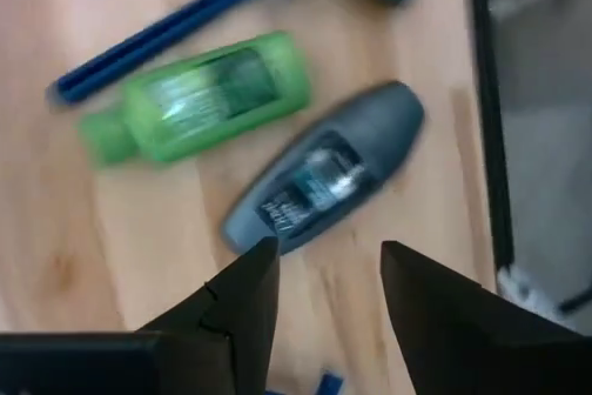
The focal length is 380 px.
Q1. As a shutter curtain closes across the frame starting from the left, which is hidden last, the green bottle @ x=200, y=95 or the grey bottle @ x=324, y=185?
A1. The grey bottle

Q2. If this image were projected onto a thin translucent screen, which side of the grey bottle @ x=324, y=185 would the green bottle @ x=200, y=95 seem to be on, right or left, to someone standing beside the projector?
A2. Left

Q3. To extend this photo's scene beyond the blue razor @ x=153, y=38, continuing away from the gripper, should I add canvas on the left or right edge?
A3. Left

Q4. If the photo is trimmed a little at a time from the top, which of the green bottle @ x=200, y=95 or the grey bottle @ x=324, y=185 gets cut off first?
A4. The green bottle

